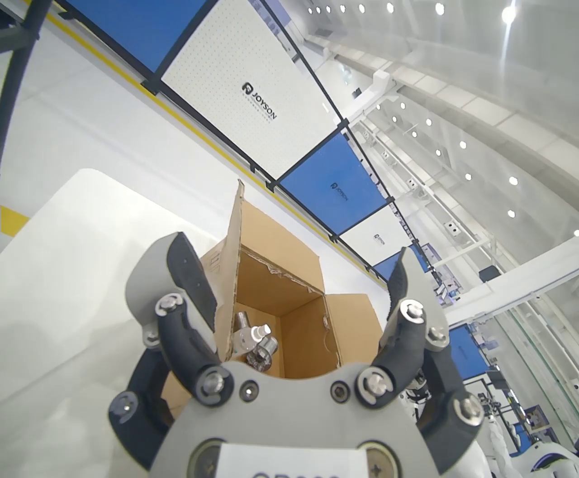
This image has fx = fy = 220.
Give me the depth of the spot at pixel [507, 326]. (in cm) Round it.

Depth: 648 centimeters.

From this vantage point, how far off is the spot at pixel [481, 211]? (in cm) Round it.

Roughly 743 centimeters.

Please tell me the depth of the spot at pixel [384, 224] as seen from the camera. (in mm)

The depth is 3618 millimeters.

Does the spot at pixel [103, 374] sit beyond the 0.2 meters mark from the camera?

yes

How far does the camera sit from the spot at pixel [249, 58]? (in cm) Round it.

Close to 178 centimeters.

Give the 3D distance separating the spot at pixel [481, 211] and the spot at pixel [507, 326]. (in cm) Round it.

394 centimeters or so.

